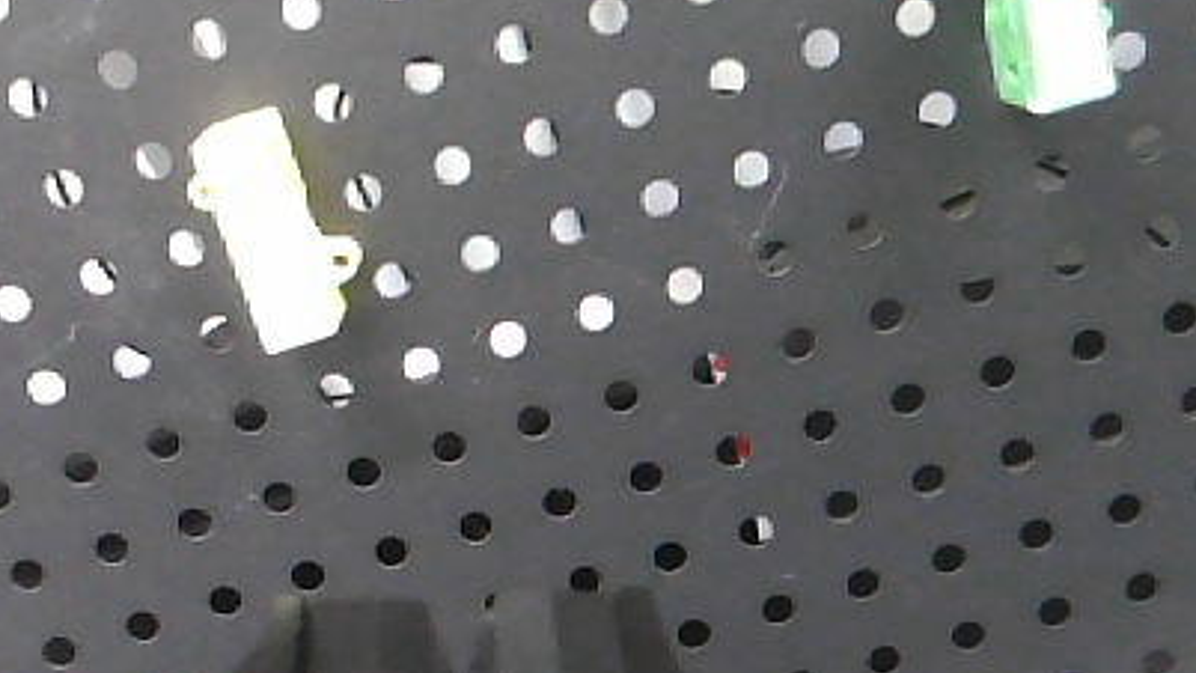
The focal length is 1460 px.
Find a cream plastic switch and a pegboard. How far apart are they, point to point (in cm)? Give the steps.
Cream plastic switch: at (293, 266), depth ≈ 23.0 cm
Pegboard: at (1007, 442), depth ≈ 26.3 cm
Gap in the image plane ≈ 12.8 cm
Depth gap = 26.3 − 23.0 = 3.3 cm
Total distance = √(gap in the image plane² + depth gap²) = √(12.8² + 3.3²) = 13.2 cm
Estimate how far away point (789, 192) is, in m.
0.25
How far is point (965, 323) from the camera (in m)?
0.25
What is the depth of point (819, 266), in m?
0.25
